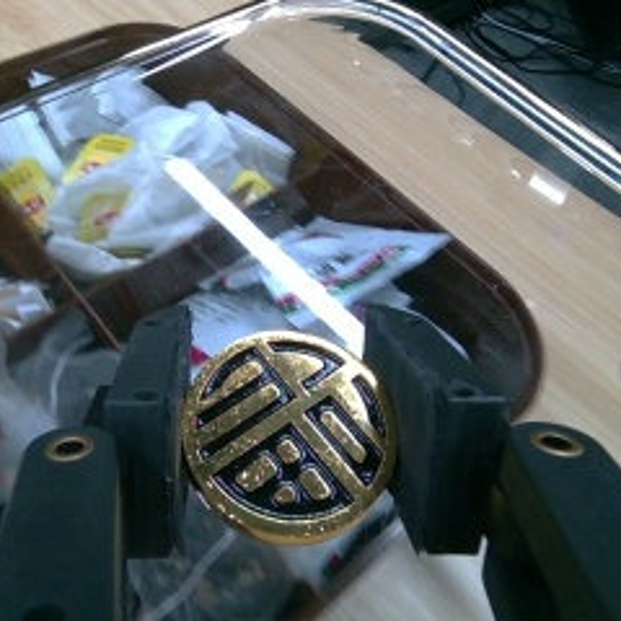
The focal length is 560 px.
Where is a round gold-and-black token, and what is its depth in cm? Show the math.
Position in the image: (288, 430)
Edges: (288, 332), (288, 542)
Size in pixels = 542 − 332 = 210 px
Real size ≈ 3.3 cm
Distance = focal length × real size / size in pixels = 560 × 3.3 / 210 = 8.8 cm
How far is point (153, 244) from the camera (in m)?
0.23
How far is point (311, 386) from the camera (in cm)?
8.9
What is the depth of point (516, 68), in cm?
154.2
